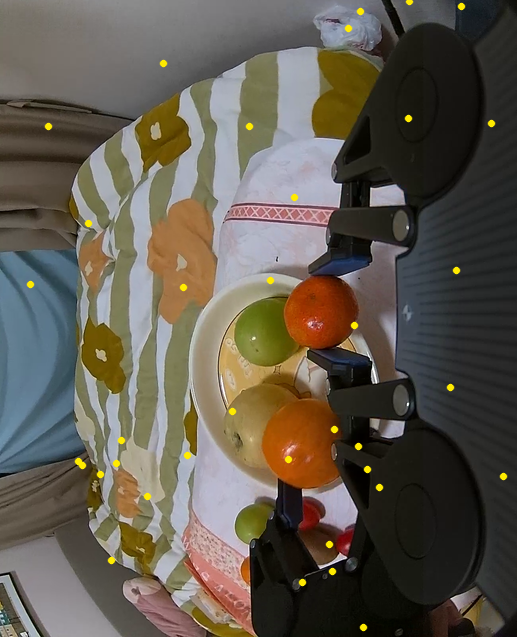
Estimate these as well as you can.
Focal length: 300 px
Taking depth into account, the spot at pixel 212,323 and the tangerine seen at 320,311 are 0.184 m apart.
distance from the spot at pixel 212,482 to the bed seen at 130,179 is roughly 0.832 m
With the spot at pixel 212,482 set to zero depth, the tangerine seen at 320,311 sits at -0.236 m.
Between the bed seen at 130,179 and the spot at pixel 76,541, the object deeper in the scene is the spot at pixel 76,541.
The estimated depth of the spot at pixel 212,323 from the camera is 0.295 m.
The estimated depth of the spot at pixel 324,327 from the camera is 0.123 m.
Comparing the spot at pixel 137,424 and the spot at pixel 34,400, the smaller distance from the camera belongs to the spot at pixel 137,424.
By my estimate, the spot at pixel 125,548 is 0.939 m from the camera.
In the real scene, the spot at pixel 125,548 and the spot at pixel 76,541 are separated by 0.436 m, point to point.
